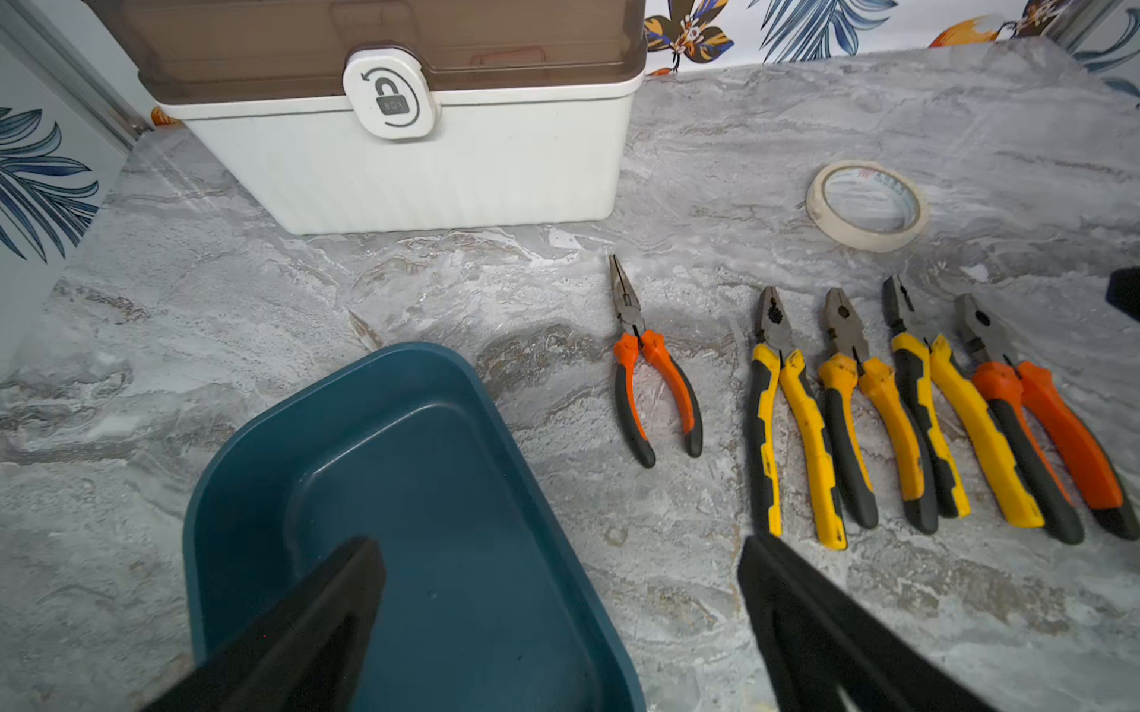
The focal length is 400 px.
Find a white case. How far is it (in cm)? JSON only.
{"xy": [419, 161], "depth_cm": 29.9}
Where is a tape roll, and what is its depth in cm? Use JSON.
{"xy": [867, 206], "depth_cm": 37.7}
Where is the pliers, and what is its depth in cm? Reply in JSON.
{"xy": [846, 333], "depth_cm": 29.8}
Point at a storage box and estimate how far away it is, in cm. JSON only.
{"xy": [432, 493], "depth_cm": 26.6}
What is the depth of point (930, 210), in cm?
37.3
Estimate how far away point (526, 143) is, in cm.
28.9
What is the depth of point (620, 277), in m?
0.328
